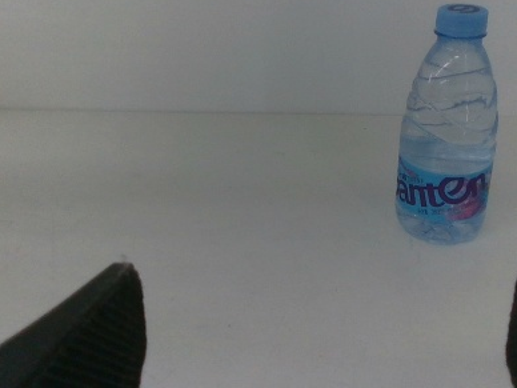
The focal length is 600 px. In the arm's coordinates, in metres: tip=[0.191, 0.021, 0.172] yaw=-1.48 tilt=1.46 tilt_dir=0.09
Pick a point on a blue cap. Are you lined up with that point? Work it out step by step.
Blue cap: at (463, 23)
Where the gripper would land if lowered straight down: below the picture
Offset right in the picture ≈ 0.098 m
Offset up in the picture ≈ 0.280 m
Picture right, in the arm's axes = (cos(yaw), sin(yaw)) = (cos(-1.48), sin(-1.48)) = (0.091, -0.996)
Picture up, in the arm's axes = (-sin(yaw), cos(yaw)) = (0.996, 0.091)
Move = offset right · picture right + offset up · picture up = 0.098 · (0.091, -0.996) + 0.280 · (0.996, 0.091) = (0.288, -0.072) m
Target = tip + move = (0.191, 0.021) + (0.288, -0.072) = (0.479, -0.051) m
Distance to move = √(0.288² + (-0.072)²) = 0.297 m
Lined up (within 0.02 m)? 0.297 ≥ 0.02, so no
